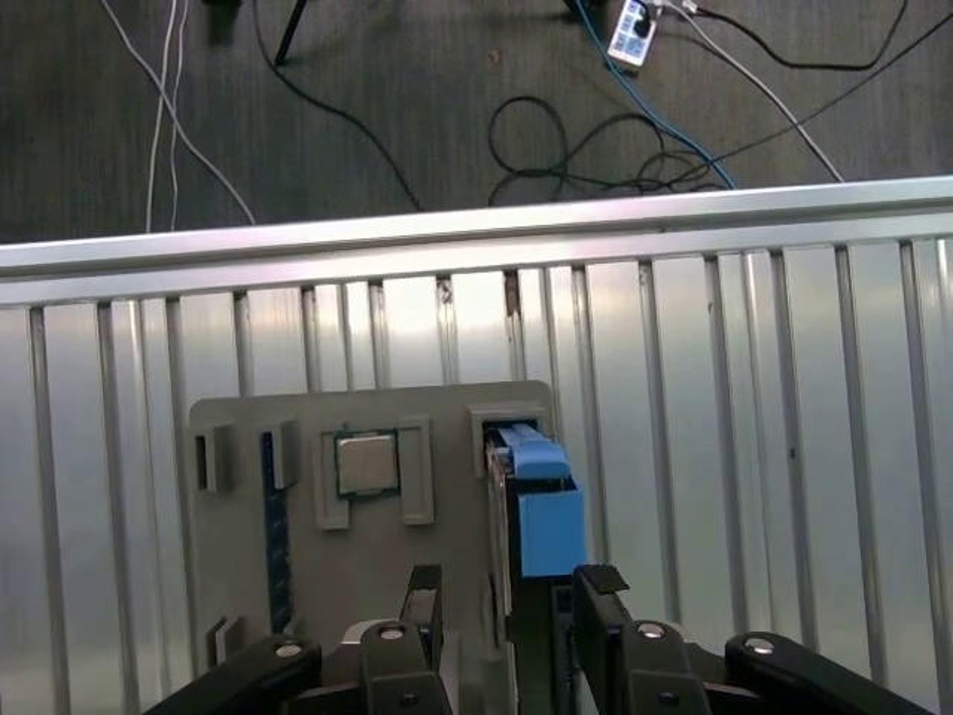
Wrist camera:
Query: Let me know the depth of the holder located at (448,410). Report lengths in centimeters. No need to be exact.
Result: Roughly 34 centimeters.
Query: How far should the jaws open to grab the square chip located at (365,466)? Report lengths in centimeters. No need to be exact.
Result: Somewhere near 3 centimeters.
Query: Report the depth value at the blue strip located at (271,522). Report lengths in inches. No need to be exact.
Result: 12 inches from the camera.
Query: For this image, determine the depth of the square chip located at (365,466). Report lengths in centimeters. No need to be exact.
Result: It's roughly 33 centimeters from the lens.
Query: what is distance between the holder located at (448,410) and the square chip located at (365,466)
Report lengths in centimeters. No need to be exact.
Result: Close to 6 centimeters.
